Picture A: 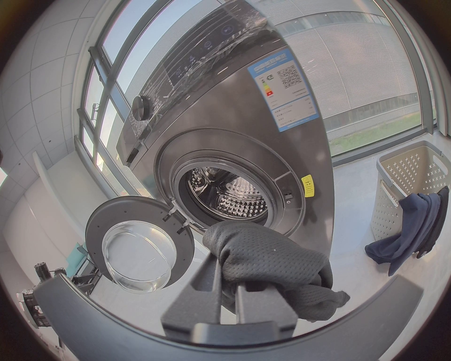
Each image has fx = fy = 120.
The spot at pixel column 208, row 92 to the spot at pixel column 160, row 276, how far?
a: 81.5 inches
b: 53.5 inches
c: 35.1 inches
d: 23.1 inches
d

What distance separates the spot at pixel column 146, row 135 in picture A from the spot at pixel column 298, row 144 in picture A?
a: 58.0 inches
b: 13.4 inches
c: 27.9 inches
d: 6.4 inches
b

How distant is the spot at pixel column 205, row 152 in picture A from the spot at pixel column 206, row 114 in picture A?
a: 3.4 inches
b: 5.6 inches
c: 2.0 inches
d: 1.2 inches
a

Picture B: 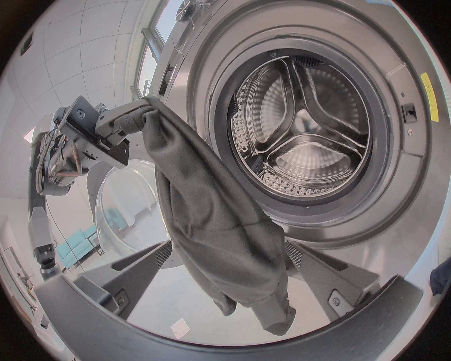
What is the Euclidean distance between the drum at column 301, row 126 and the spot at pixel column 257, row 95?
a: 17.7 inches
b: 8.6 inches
b

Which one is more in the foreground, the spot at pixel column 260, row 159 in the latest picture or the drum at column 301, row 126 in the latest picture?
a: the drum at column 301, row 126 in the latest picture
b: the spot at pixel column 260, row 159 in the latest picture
a

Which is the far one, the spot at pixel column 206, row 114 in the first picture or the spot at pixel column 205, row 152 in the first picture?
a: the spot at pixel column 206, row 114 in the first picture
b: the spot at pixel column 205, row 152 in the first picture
b

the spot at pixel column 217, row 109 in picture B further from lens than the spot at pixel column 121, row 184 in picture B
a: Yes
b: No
b

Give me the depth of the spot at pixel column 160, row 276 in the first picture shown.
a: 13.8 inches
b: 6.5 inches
a

